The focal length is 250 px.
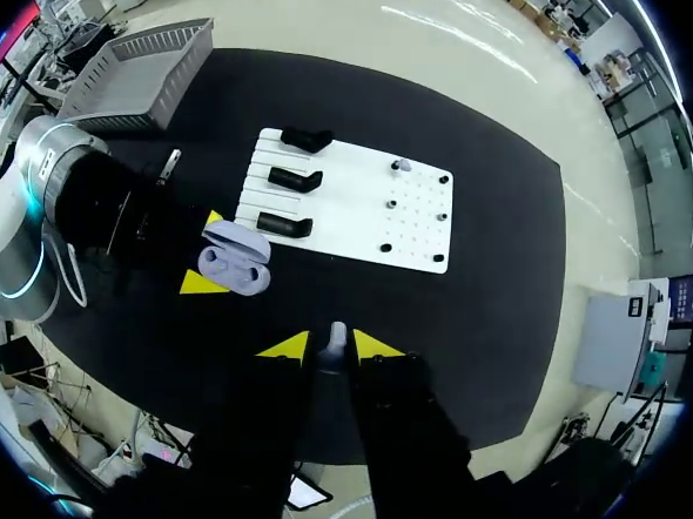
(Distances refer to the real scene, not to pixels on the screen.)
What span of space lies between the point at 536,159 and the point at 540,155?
0.034 meters

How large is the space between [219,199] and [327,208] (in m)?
0.148

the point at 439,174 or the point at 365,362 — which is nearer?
the point at 365,362

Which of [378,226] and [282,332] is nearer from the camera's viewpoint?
[282,332]

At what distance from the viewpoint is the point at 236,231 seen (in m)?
0.145

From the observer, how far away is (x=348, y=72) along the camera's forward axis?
34.2cm

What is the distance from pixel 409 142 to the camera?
1.143 feet

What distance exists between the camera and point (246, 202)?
0.294 m

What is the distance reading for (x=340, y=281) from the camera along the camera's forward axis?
1.040 feet

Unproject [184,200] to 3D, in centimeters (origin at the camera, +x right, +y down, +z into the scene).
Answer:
(-22.4, -8.0, 28.6)

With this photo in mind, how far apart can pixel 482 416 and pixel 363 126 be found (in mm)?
551

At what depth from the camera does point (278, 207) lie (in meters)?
0.302

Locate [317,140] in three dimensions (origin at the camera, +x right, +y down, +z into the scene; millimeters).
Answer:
(-36, -152, 291)

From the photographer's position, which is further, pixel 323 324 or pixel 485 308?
pixel 485 308

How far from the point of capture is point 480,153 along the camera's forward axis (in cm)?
37.6

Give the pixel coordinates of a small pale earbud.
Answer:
[336,337]

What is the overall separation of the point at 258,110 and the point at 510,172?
0.466 meters

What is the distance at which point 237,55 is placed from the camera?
0.310 metres
